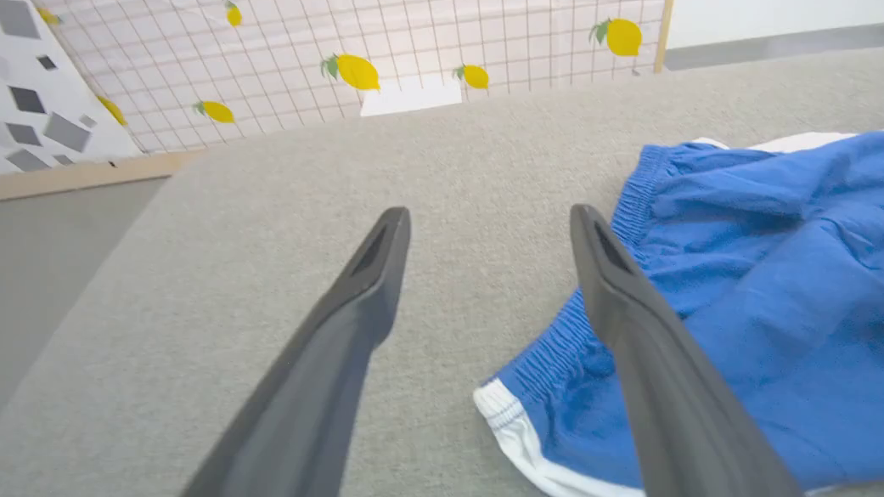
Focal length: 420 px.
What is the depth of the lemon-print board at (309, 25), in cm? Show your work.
True size ≈ 128.9 cm
Endpoints: (47, 25), (667, 25)
Size in the image = 667 − 47 = 620 px
Depth = focal length × true size / size in the image = 420 × 128.9 / 620 = 87.3 cm
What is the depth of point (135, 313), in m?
0.285
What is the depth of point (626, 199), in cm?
24.5
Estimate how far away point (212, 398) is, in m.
0.226
